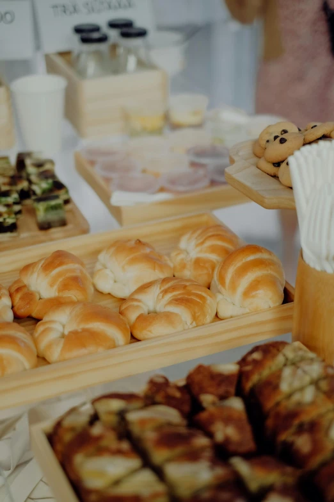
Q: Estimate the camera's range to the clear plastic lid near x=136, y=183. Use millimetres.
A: About 1198 mm.
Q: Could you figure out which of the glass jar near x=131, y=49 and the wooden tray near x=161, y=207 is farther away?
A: The glass jar.
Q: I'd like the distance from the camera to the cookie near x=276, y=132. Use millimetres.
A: About 969 mm.
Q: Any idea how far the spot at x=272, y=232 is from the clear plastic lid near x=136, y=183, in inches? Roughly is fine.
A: About 8 in.
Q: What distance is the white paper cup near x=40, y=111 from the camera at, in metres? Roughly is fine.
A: About 1.28 m.
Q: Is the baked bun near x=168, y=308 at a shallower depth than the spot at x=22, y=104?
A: Yes.
